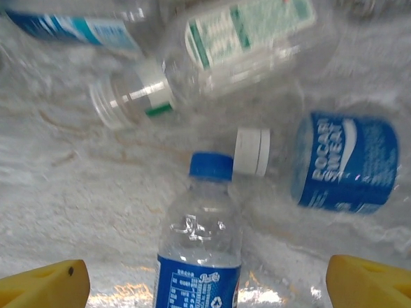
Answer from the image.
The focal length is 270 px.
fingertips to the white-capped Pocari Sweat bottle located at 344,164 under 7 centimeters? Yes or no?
No.
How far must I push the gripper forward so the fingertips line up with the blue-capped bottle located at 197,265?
About 5.0 centimeters.
